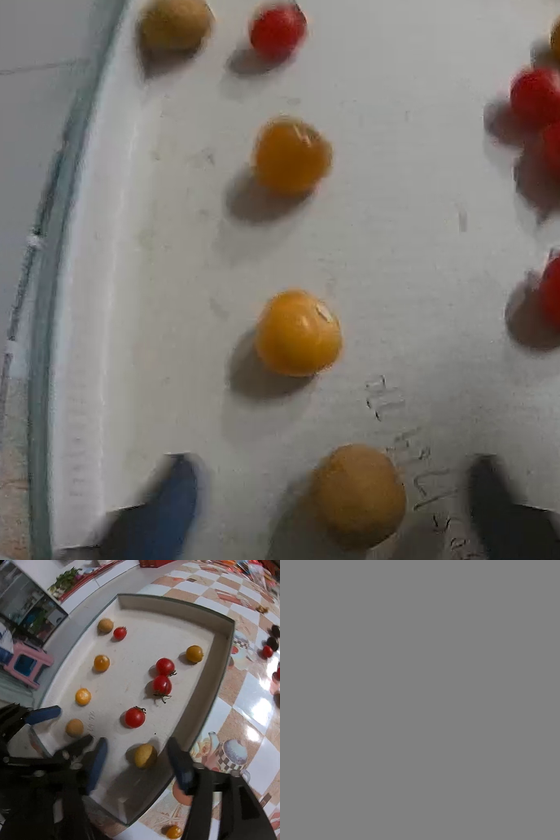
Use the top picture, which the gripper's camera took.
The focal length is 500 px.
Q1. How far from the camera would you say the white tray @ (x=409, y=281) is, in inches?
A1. 5.7 in

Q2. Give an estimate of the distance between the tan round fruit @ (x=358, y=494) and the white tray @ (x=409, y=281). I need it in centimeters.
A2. 6.3 cm

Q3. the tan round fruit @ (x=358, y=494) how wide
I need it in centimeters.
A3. 2.3 cm

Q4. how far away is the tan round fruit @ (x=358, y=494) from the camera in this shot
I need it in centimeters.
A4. 11.1 cm

